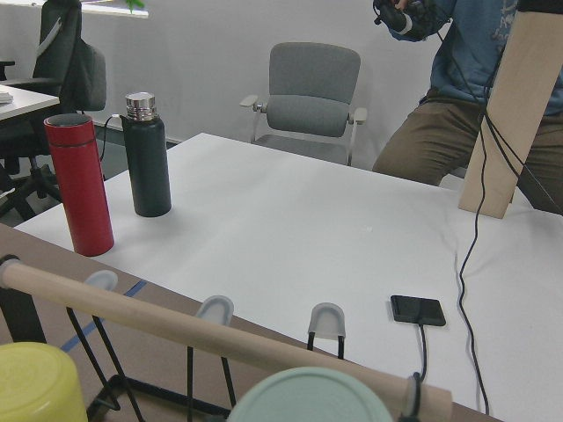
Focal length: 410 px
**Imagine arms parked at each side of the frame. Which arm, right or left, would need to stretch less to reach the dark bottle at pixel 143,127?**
left

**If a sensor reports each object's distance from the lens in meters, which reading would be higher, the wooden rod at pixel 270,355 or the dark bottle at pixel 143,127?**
the dark bottle

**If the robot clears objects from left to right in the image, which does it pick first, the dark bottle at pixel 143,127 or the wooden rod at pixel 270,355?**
the dark bottle

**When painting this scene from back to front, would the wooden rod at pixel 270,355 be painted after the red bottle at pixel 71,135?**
yes

